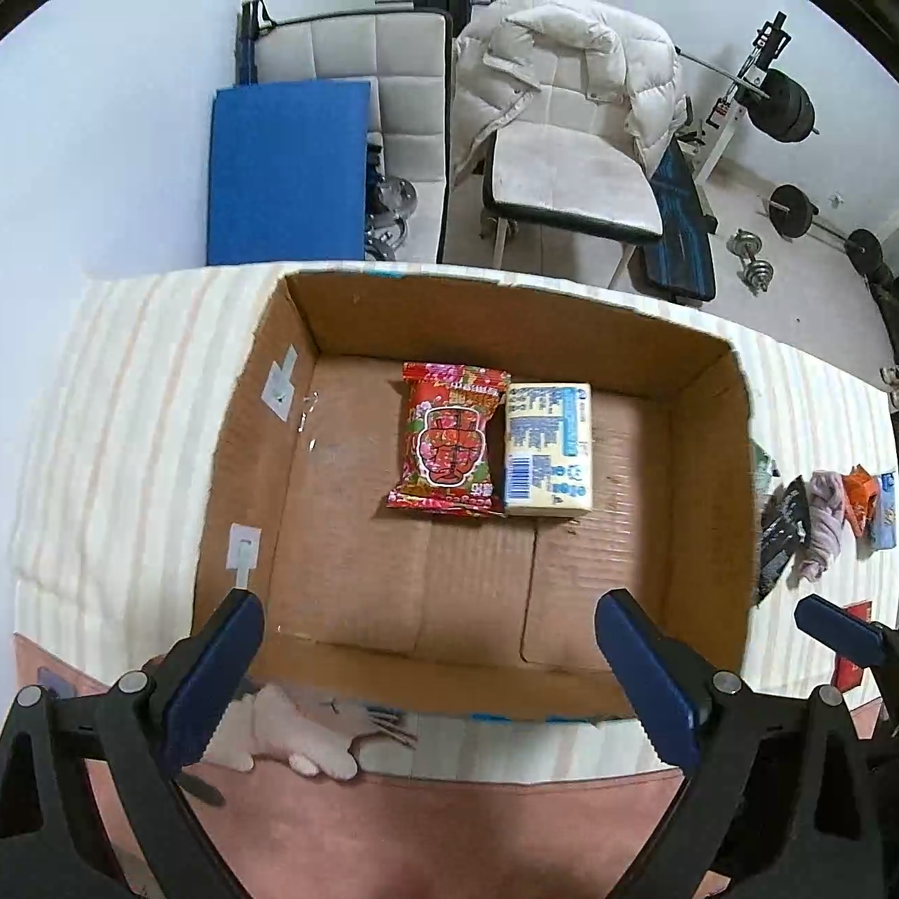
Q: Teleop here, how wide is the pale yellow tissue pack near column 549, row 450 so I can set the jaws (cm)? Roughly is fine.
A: 6 cm, roughly.
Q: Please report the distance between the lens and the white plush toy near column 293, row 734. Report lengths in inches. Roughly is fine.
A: The camera is 11 in from the white plush toy near column 293, row 734.
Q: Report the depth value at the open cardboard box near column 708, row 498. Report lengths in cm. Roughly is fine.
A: 27 cm or so.
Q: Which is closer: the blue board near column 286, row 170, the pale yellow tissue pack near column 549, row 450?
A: Should be the pale yellow tissue pack.
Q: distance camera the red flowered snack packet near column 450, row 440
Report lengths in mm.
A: It's 307 mm away.
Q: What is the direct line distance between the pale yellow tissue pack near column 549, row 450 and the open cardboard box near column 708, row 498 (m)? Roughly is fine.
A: approx 0.14 m
